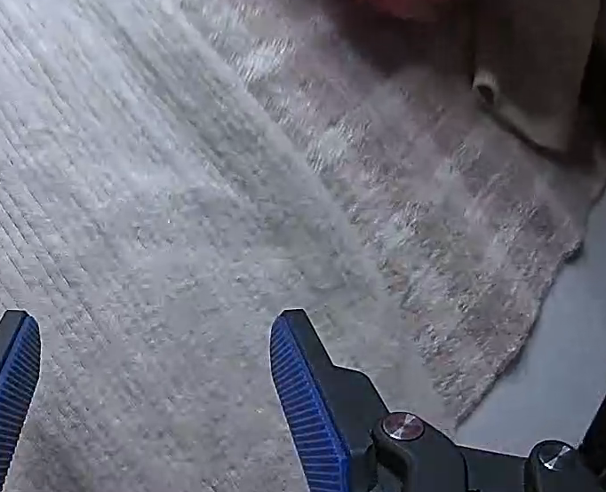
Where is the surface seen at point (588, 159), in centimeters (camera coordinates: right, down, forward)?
(15.9, -4.0, 26.7)

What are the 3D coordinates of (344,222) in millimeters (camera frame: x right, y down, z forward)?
(14, -8, 188)

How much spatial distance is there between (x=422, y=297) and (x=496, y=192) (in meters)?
0.066

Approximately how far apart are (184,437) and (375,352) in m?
0.070

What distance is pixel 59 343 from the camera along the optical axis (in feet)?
0.451

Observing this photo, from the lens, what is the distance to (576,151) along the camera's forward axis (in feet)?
0.864

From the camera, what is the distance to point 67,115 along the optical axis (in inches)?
5.92

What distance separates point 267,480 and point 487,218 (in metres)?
0.135

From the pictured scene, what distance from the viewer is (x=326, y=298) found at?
17.9cm

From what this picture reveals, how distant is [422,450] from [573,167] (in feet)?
0.742

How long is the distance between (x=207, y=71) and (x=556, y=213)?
178 millimetres

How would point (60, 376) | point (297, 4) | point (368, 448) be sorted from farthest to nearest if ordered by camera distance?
1. point (297, 4)
2. point (60, 376)
3. point (368, 448)

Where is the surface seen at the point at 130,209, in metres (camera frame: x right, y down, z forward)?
(-0.050, -0.011, 0.154)

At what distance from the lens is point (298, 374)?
10.9cm

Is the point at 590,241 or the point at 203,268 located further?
the point at 590,241

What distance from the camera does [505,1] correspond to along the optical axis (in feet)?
0.733

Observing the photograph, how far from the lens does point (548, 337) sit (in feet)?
0.758

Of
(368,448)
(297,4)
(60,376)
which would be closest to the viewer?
(368,448)

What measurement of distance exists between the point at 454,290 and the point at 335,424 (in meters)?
0.129

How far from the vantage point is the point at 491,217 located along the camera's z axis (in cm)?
22.5

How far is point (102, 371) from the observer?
0.466ft

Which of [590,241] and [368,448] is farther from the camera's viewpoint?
[590,241]

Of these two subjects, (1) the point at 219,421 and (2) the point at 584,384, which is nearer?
(1) the point at 219,421
